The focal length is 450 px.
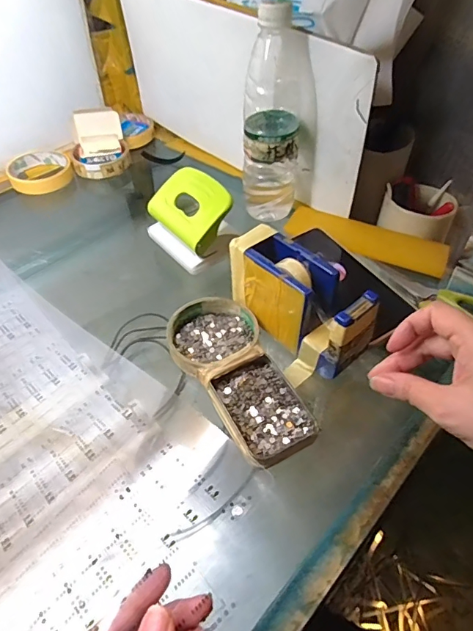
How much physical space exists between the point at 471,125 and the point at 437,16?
0.12 meters

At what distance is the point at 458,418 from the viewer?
0.879ft

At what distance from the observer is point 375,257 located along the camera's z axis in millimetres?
531

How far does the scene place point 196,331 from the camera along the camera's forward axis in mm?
428

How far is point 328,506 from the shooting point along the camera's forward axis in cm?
50.4

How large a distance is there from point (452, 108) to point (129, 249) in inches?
20.53

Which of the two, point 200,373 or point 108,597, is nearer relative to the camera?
point 108,597

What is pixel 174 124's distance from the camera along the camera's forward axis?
0.73m

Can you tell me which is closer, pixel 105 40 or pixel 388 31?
pixel 388 31

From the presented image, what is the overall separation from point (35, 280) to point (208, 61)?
16.41 inches

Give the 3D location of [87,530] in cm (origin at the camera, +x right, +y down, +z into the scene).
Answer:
(-9.1, 13.1, 27.4)

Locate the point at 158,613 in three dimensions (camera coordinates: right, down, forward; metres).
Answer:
(-0.040, 0.151, 0.228)

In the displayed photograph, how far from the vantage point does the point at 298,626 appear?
28.1 centimetres

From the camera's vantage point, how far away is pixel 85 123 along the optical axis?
25.58 inches

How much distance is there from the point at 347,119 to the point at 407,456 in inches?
13.39

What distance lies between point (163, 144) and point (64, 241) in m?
0.23

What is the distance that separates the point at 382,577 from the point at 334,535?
0.84m

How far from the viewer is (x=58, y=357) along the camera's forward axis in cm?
40.4

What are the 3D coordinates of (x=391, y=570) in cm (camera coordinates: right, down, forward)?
(34.7, 57.1, 100.7)

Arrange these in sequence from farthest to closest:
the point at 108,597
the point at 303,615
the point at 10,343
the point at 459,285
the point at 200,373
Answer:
the point at 459,285 → the point at 10,343 → the point at 200,373 → the point at 303,615 → the point at 108,597

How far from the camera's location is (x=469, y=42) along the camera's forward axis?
46.7 cm

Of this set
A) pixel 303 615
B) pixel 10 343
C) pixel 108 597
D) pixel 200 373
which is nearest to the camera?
pixel 108 597

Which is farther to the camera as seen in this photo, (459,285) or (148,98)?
(148,98)
